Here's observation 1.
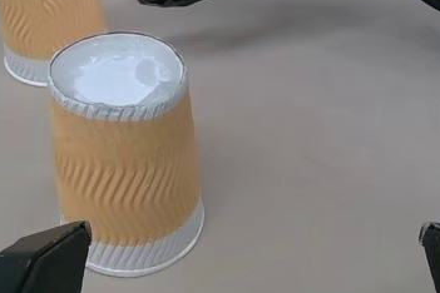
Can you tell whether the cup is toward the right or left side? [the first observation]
left
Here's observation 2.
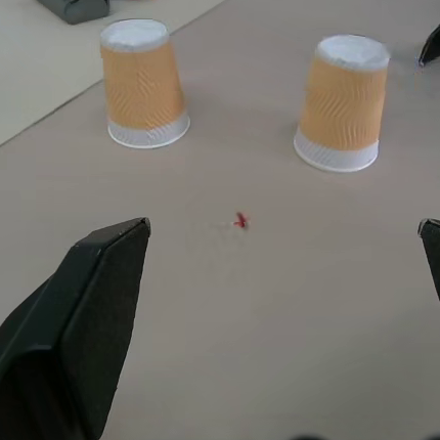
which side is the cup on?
right
